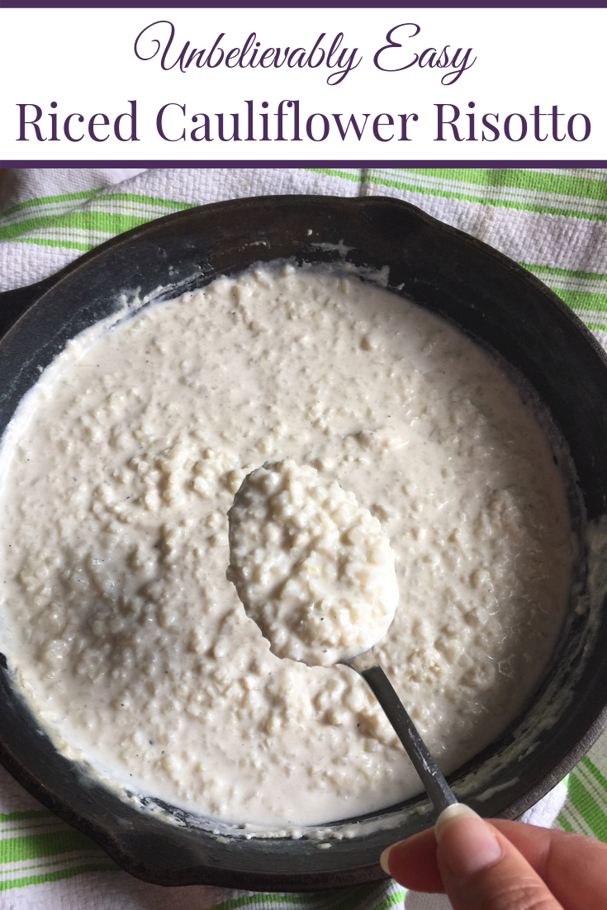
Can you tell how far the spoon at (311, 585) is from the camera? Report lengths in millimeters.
roughly 407 millimeters
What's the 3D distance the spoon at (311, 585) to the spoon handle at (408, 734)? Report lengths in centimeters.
roughly 5.4 centimeters
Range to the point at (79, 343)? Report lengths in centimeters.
roughly 53.4 centimeters
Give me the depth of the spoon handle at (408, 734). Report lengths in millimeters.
roughly 390 millimeters
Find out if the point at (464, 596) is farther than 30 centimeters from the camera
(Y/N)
Y
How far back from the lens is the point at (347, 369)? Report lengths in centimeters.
roughly 52.6 centimeters
